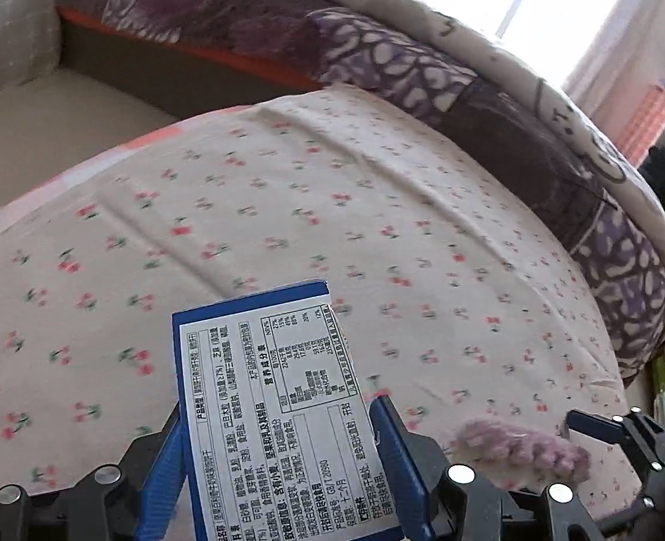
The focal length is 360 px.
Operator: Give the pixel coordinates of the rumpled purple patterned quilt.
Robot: 408,66
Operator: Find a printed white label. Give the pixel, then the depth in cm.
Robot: 272,432, 9.7cm
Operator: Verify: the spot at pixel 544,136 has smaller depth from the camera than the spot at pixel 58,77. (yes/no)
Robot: Yes
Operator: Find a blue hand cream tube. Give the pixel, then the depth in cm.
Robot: Not in the image
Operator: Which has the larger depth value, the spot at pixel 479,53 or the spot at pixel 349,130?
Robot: spot at pixel 479,53
